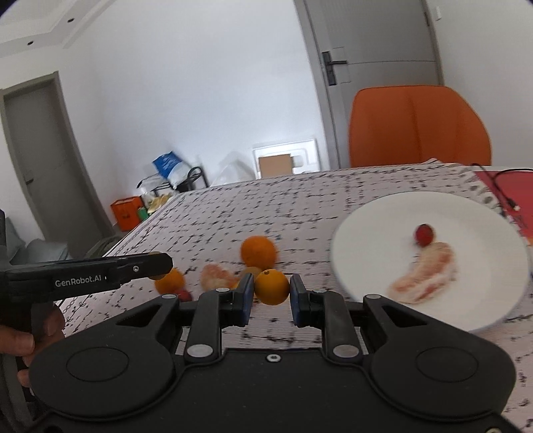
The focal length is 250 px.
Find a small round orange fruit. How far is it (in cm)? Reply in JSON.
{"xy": [270, 283], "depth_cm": 12.9}
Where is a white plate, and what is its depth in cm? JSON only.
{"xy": [374, 250], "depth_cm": 25.1}
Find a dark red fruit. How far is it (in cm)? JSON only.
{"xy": [424, 235], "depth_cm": 23.4}
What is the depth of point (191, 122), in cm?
181.2
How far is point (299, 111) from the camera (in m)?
1.58
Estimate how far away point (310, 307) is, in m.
0.10
